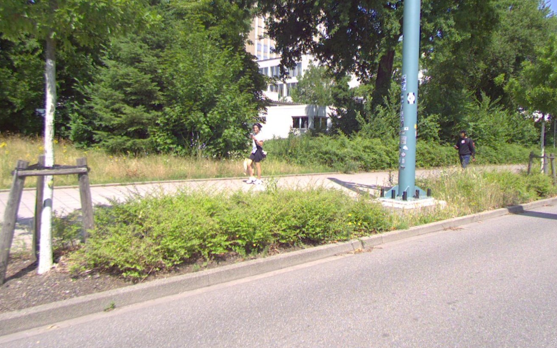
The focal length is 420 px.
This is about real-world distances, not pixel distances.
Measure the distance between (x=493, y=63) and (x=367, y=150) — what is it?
1591 centimetres

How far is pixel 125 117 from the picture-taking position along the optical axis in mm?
14961

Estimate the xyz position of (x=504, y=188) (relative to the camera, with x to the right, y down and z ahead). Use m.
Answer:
(5.37, 0.33, 10.21)

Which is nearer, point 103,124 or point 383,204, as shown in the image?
point 383,204

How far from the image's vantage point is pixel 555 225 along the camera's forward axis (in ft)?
26.2

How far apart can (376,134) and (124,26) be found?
14782 mm

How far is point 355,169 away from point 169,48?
8.37 meters

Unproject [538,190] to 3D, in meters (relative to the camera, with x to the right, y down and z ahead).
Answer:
(7.21, 0.42, 11.89)

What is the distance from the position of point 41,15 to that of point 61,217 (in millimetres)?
3704

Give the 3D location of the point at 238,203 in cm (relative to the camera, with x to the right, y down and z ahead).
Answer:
(-60, 43, 644)

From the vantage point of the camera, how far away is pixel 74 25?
4063mm

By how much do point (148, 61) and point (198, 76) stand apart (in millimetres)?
1905

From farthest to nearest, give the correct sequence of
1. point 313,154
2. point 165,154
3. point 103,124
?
1. point 103,124
2. point 313,154
3. point 165,154

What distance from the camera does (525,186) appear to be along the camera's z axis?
34.5ft

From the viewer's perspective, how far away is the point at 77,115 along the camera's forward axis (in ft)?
61.1

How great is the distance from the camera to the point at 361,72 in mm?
26305

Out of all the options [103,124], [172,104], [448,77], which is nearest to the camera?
[172,104]

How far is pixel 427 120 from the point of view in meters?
19.3

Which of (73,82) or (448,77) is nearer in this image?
(73,82)

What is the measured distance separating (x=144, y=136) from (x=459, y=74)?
30.0 m

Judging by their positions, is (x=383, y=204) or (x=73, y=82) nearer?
(x=383, y=204)

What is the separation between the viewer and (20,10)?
4.20 m

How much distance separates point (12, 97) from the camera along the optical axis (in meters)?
15.9
